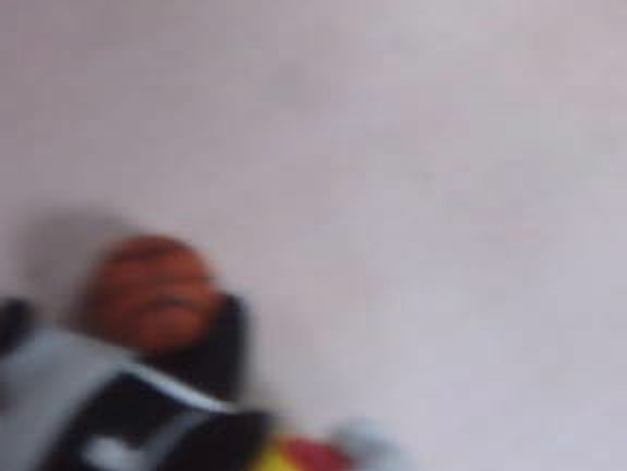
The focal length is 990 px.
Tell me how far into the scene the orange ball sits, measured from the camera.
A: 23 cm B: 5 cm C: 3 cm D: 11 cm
D: 11 cm
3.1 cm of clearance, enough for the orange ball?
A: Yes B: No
A: Yes
